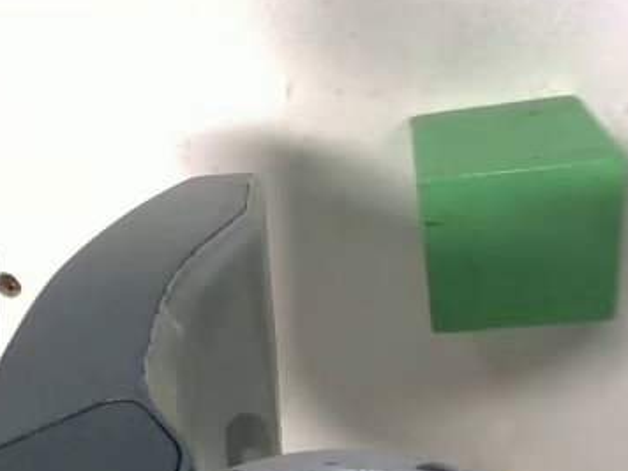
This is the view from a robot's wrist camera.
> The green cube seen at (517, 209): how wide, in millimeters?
It's about 39 millimeters across.
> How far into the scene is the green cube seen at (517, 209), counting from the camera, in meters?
Roughly 0.140 meters.
